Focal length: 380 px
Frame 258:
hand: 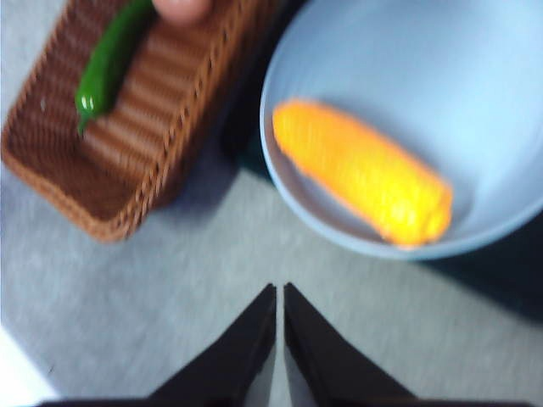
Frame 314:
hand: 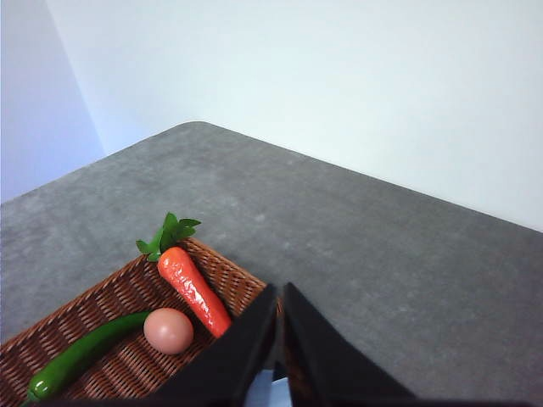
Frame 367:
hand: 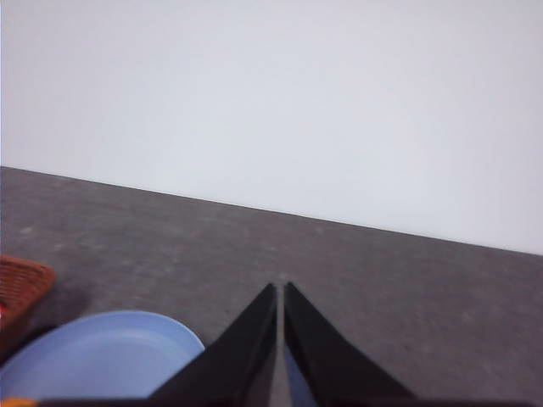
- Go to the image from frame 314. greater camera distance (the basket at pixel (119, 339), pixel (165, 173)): Pixel (165, 173).
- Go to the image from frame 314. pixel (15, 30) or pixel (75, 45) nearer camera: Pixel (15, 30).
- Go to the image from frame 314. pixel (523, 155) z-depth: 512 mm.
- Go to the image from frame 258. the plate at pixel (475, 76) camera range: 249 mm.
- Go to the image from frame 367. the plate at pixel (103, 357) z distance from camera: 412 mm.
